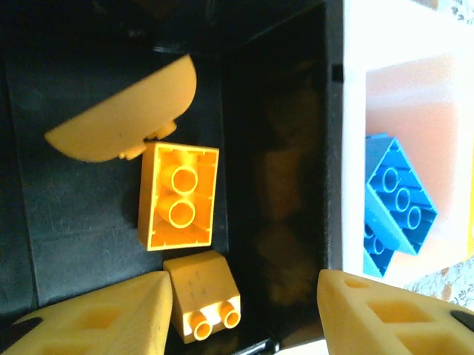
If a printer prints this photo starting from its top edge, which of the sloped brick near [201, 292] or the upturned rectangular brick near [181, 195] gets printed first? the upturned rectangular brick
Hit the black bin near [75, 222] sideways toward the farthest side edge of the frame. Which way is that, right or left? right
